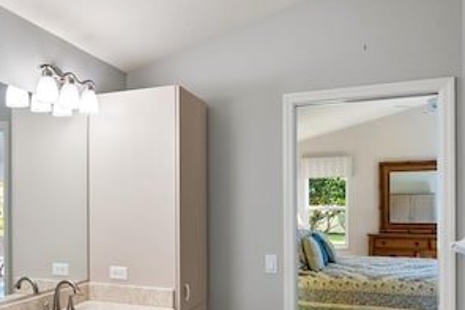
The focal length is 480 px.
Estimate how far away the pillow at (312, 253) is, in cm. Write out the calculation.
Edges: (305, 236), (318, 271)
Actual size: about 34.0 cm
Apparent size = sqrt((318 - 305)^2 + (271 - 236)^2) = 37 px
Distance = focal length * actual size / apparent size = 480 * 34.0 / 37 = 441.1 cm
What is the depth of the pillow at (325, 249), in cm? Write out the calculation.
Edges: (316, 231), (333, 263)
Actual size: about 36.0 cm
Apparent size = sqrt((333 - 316)^2 + (263 - 231)^2) = 36 px
Distance = focal length * actual size / apparent size = 480 * 36.0 / 36 = 480.0 cm
